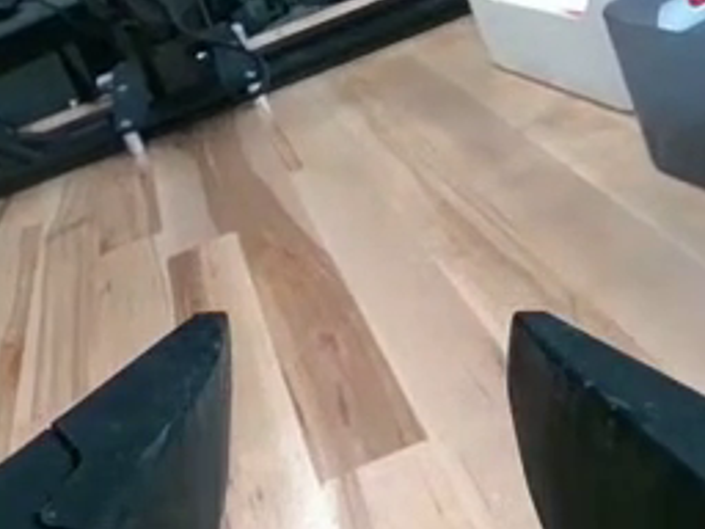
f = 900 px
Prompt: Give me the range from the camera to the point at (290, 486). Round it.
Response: 13 in

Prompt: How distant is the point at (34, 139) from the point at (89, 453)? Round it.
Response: 28 in

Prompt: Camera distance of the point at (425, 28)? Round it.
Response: 29 in

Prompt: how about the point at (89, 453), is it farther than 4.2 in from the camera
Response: no

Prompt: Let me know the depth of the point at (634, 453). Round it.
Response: 3 in

